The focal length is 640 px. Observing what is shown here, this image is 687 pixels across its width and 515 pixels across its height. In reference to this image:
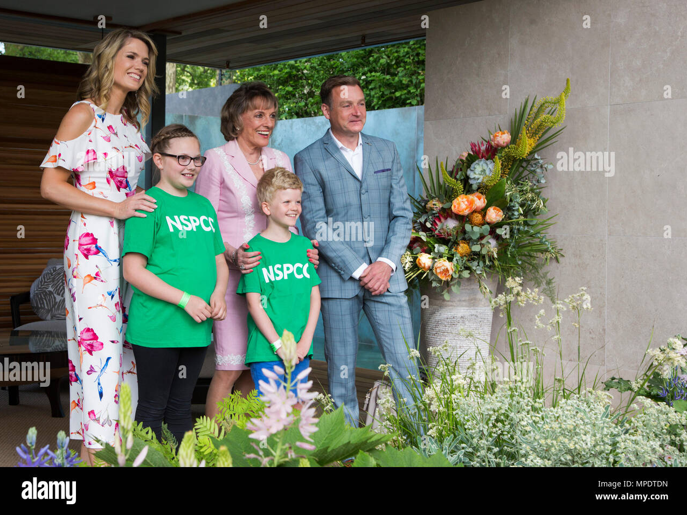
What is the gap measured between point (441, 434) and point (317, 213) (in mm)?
1700

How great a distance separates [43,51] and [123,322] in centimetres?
1686

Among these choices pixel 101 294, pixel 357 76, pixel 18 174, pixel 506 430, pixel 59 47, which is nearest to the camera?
pixel 506 430

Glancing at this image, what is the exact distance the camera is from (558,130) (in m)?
3.51

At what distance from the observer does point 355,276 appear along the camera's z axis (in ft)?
9.18

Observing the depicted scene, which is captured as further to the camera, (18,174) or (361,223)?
(18,174)

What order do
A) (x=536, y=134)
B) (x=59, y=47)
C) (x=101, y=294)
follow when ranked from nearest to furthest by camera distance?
(x=101, y=294) → (x=536, y=134) → (x=59, y=47)

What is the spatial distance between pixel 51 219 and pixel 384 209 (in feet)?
12.4

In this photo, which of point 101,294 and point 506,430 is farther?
point 101,294

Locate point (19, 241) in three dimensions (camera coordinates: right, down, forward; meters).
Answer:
(-2.72, -0.14, 5.41)

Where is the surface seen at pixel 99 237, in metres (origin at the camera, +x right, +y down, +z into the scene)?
(-0.84, -0.07, 2.22)

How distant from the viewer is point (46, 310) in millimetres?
5153

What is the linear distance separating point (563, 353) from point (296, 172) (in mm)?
1777

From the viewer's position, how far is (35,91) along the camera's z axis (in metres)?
5.48

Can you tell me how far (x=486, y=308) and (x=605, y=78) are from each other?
4.44 feet

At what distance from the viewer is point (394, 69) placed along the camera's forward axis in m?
12.4

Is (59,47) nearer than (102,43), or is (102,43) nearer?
(102,43)

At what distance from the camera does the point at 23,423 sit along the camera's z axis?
13.3 feet

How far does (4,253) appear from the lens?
5.34m

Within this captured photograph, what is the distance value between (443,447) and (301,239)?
5.08 feet

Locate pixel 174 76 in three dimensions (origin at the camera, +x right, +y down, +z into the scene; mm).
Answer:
(-4119, -4400, 15673)

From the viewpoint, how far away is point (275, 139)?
7443 millimetres

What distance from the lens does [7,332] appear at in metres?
4.65
